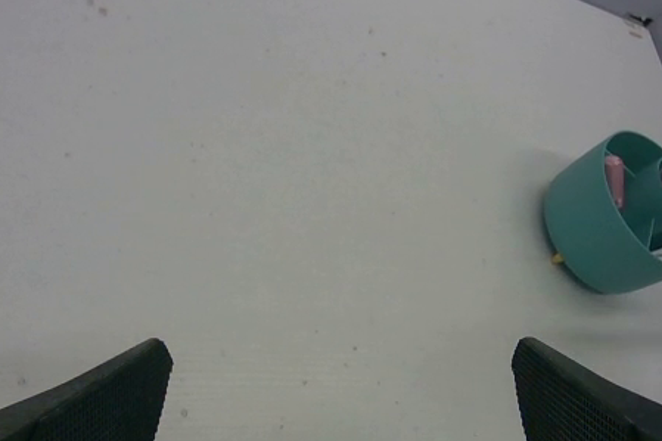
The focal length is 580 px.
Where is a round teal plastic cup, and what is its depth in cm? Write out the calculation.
Pixel: (603, 242)
Endpoints: (585, 153), (657, 282)
Apparent span = sqrt((657 - 585)^2 + (282 - 153)^2) = 148 px
Real span: about 13.9 cm
Depth = focal length * real span / apparent span = 580 * 13.9 / 148 = 54.5 cm
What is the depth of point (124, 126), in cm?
40.9
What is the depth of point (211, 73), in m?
0.461
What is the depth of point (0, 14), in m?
0.393
